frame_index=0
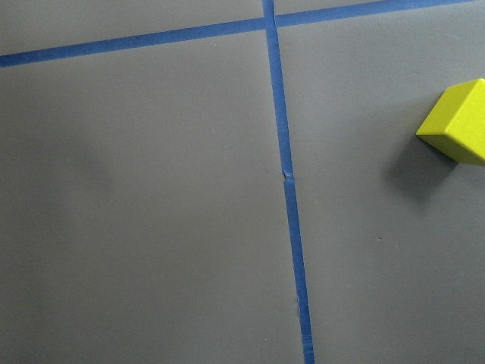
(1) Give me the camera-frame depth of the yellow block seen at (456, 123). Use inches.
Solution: 10.5
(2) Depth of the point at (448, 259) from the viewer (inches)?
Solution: 12.9
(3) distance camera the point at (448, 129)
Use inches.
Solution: 10.5
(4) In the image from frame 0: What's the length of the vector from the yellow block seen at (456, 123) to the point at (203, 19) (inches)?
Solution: 8.7
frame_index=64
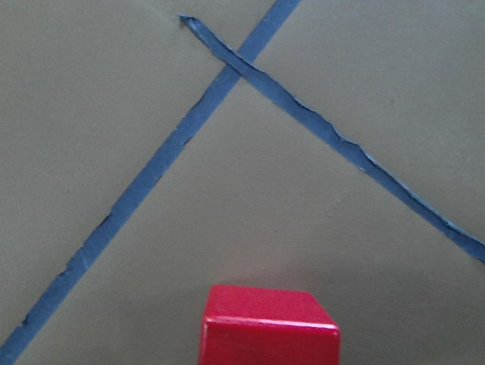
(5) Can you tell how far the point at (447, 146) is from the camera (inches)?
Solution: 7.0
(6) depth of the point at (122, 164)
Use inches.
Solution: 6.8
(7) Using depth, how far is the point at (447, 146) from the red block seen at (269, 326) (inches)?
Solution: 5.0
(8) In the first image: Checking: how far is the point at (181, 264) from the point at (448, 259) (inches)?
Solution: 9.8
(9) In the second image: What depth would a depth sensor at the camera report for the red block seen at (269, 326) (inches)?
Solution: 4.9
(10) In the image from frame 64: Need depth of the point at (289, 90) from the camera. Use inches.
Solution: 7.0
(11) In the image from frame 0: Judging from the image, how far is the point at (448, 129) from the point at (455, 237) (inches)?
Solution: 4.5
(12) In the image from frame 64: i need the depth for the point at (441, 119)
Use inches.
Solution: 7.0
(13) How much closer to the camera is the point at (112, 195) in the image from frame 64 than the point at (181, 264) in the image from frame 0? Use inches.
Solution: 6.2
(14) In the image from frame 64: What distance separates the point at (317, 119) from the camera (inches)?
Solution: 7.0
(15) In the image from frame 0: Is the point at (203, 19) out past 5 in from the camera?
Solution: yes
